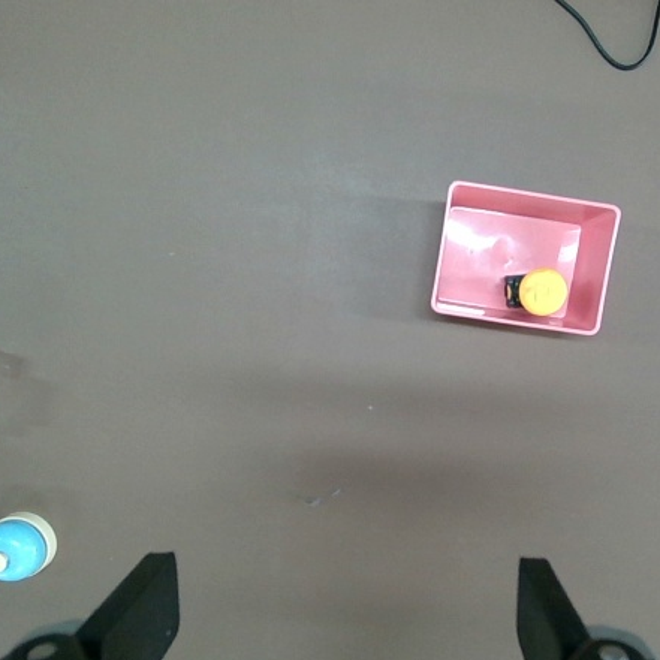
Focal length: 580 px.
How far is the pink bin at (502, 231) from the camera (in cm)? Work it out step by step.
True size ≈ 15.2 cm
Opposite edges: (440, 245), (608, 272)
Size in the image = √((608 - 440)² + (272 - 245)²) = 170 px
Distance from the camera = focal length · true size / size in the image = 580 · 15.2 / 170 = 51.9 cm
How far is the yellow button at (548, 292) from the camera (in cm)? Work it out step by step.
True size ≈ 3.9 cm
Opposite edges: (520, 292), (567, 292)
Size in the image = 567 - 520 = 47 px
Distance from the camera = focal length · true size / size in the image = 580 · 3.9 / 47 = 48.1 cm
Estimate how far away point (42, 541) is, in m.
0.555
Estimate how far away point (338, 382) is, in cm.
56.0
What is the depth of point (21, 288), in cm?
54.4
